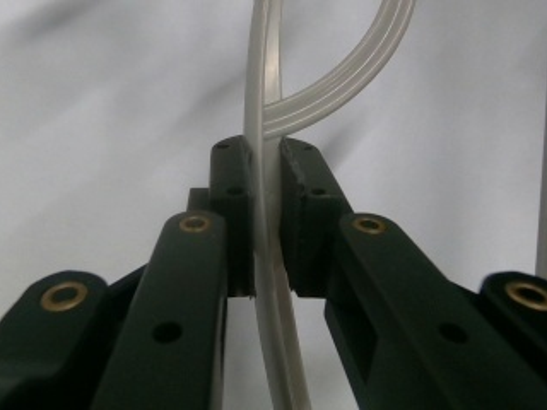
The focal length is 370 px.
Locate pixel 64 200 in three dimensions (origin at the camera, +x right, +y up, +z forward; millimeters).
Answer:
(-75, 2, 127)

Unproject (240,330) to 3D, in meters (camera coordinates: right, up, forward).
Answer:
(-0.012, -0.045, 0.133)

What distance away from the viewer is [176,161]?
0.145 meters

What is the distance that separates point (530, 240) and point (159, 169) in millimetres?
180

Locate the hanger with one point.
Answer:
(267, 212)

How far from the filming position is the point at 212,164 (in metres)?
0.100

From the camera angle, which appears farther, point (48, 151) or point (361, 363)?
point (48, 151)

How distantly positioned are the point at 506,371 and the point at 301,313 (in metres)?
0.095

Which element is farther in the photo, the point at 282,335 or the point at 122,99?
the point at 122,99

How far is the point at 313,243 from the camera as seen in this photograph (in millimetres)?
88

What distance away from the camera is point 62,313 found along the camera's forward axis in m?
0.056

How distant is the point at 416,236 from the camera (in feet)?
0.561

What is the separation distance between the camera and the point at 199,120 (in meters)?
0.154

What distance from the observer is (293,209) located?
92mm

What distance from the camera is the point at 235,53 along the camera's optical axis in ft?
0.557

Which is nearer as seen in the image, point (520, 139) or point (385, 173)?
point (385, 173)

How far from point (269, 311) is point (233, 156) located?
44 millimetres

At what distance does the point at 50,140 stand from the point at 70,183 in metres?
0.019
